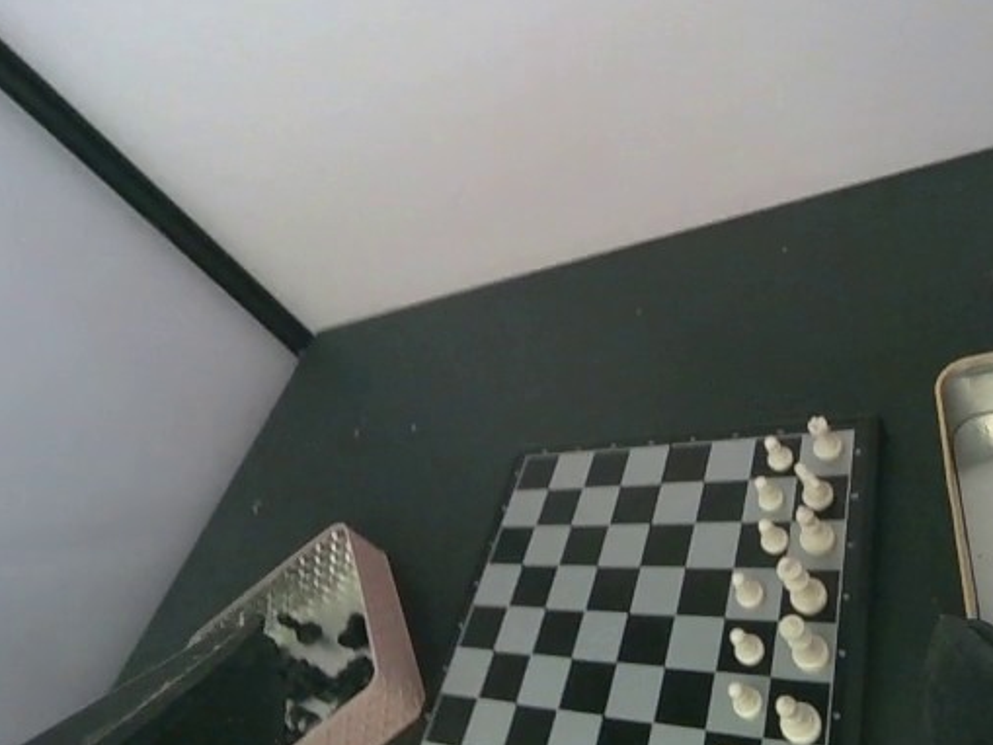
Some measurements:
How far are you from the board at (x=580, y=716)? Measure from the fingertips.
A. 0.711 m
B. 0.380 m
B.
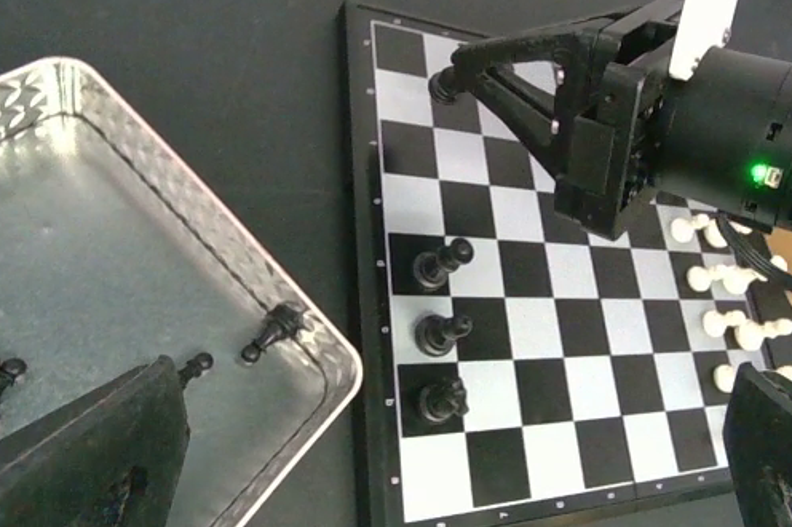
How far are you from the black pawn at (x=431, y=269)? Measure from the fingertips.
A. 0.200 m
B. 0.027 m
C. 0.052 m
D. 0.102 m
A.
